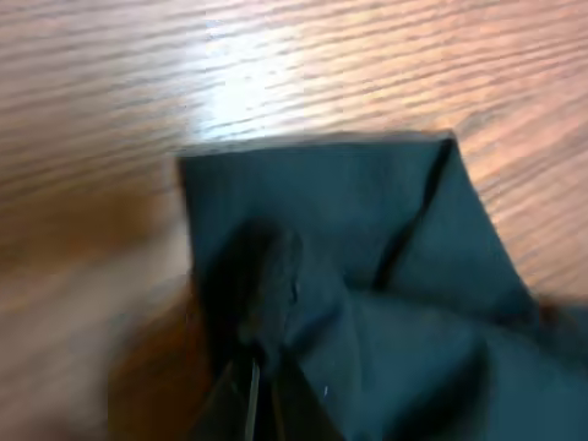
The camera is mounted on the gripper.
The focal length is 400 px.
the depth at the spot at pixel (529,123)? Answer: 16.2 cm.
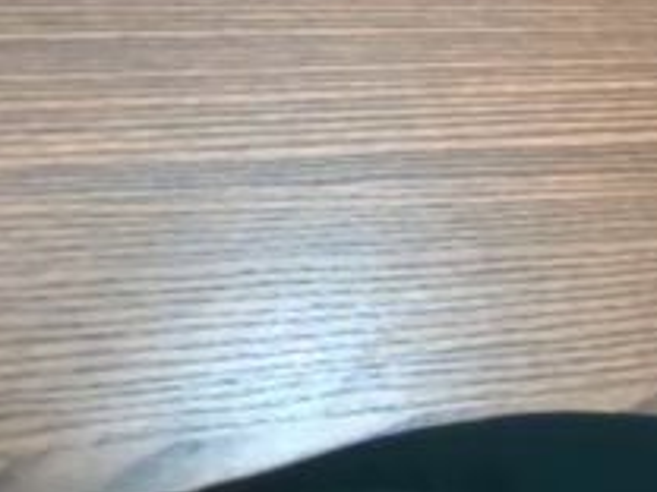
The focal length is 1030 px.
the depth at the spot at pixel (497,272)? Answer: 36.4 cm.
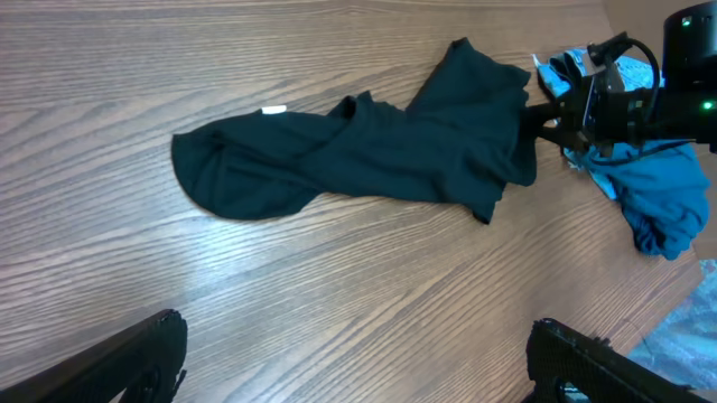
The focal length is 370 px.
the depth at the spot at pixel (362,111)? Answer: 42.7 cm.
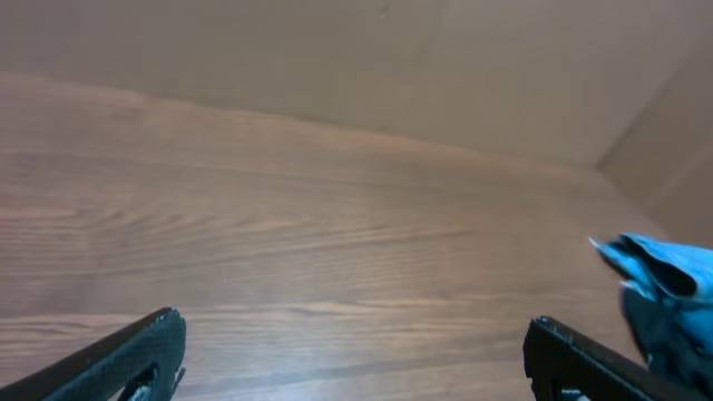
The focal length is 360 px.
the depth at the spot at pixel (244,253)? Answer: 41.3 cm.
